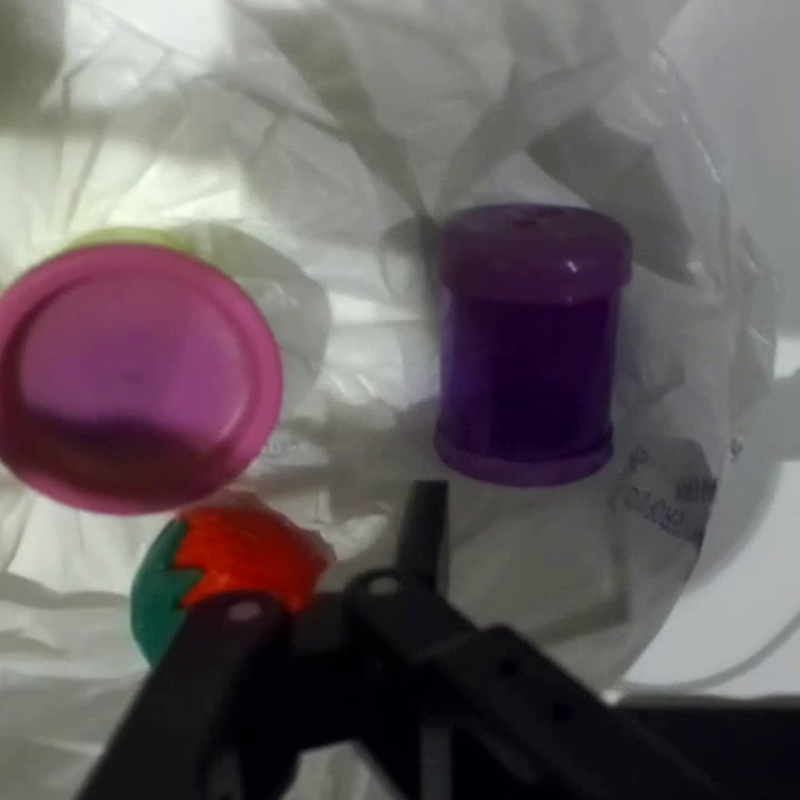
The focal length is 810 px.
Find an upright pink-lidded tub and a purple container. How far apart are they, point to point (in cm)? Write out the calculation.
Upright pink-lidded tub: at (129, 379), depth ≈ 14.7 cm
Purple container: at (528, 355), depth ≈ 18.5 cm
Offset across the image ≈ 7.4 cm
Depth offset = 18.5 − 14.7 = 3.8 cm
Straight-line distance = √(offset across the image² + depth offset²) = √(7.4² + 3.8²) = 8.3 cm
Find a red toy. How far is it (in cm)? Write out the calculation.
Location: (250, 543)
Edge pixels: (131, 602), (312, 534)
Apparent size = √((312 − 131)² + (602 − 534)²) = 193 px
Physical size ≈ 4.7 cm
Depth = focal length × physical size ÷ apparent size = 810 × 4.7 ÷ 193 = 19.7 cm
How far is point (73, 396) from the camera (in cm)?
14.4
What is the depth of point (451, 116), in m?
0.167
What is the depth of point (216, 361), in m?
0.151
